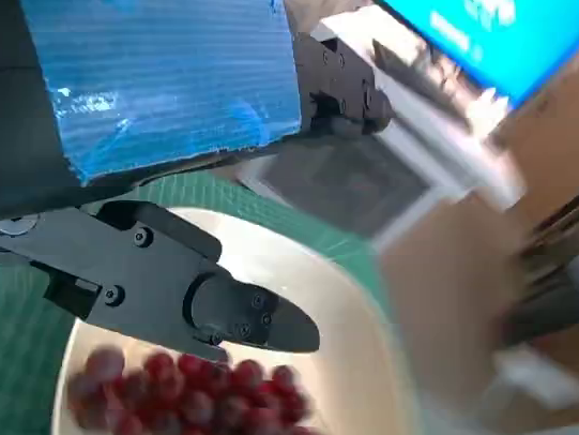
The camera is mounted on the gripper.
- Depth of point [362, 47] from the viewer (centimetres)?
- It's about 109.6 cm away.
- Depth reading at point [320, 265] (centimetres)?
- Close to 35.4 cm.
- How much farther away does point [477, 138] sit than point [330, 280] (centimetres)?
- About 81.4 cm.
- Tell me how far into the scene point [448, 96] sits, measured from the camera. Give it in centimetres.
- It's roughly 124.5 cm from the lens.
